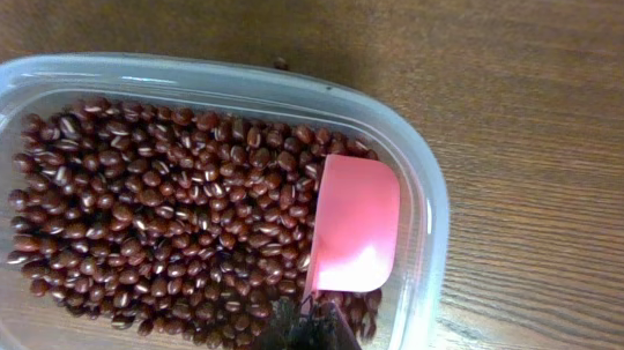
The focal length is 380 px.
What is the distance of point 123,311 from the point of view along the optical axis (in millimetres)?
151

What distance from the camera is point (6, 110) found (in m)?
0.12

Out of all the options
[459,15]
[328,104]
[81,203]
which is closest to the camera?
[328,104]

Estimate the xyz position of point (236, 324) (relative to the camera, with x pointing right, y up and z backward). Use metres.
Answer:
(-0.030, -0.059, -0.147)

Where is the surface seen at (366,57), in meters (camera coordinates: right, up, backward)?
(0.026, 0.057, -0.182)

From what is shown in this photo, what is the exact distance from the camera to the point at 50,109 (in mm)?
129

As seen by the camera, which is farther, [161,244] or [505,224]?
[505,224]

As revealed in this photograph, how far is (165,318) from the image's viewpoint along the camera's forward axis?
5.94 inches

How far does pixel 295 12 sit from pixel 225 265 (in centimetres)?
12.1

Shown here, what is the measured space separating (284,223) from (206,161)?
0.04 metres

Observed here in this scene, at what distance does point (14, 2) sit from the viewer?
0.607ft

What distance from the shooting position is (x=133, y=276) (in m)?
0.14

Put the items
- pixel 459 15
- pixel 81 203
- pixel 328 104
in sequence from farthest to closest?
pixel 459 15
pixel 81 203
pixel 328 104

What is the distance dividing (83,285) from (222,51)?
0.392ft

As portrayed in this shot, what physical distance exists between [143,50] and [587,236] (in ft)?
0.79

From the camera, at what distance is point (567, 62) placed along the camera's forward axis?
179 mm

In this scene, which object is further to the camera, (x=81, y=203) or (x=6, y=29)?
(x=6, y=29)

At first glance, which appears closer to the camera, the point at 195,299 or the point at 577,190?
the point at 195,299

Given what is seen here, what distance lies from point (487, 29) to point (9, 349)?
23.3cm

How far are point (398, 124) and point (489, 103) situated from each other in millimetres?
96

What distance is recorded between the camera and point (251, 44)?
0.600 ft

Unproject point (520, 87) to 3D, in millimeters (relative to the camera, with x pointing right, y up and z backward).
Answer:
(101, 42, -181)

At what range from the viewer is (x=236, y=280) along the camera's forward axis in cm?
14.7
